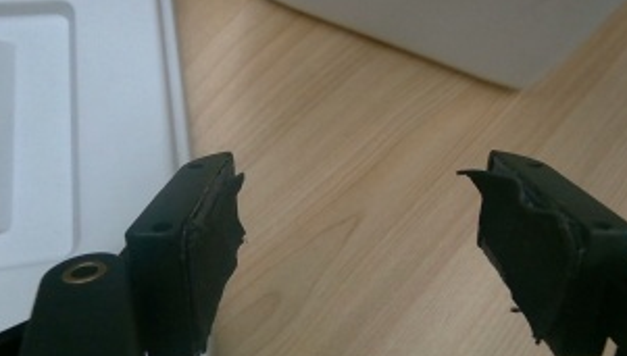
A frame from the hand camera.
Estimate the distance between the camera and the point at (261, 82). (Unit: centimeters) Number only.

22.0

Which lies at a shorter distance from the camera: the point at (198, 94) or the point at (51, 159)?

point at (51, 159)

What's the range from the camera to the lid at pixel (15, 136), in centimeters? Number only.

17.9

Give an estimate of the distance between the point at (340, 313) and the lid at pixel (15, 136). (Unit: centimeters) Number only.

14.5

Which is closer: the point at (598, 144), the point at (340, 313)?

point at (340, 313)

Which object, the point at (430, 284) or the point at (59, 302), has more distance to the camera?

point at (430, 284)

